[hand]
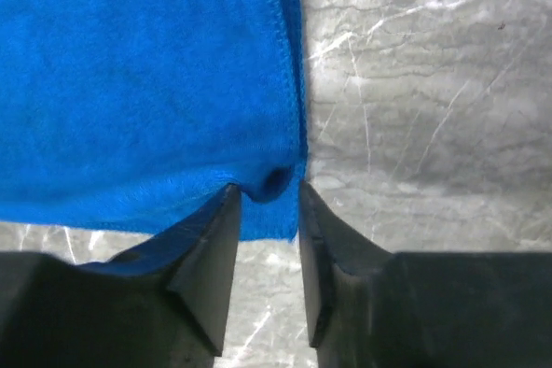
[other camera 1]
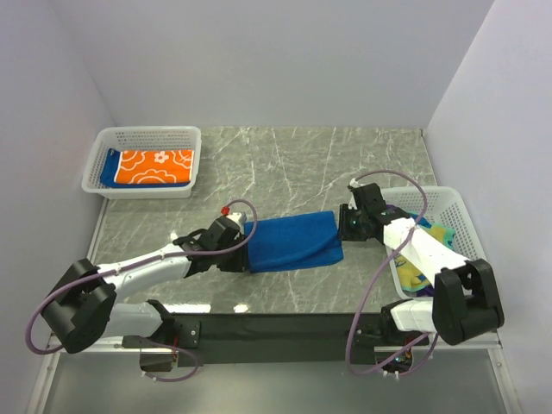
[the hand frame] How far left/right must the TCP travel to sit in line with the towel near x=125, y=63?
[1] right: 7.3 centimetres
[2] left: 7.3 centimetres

2

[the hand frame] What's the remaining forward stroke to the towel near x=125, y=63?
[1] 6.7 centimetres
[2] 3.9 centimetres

1

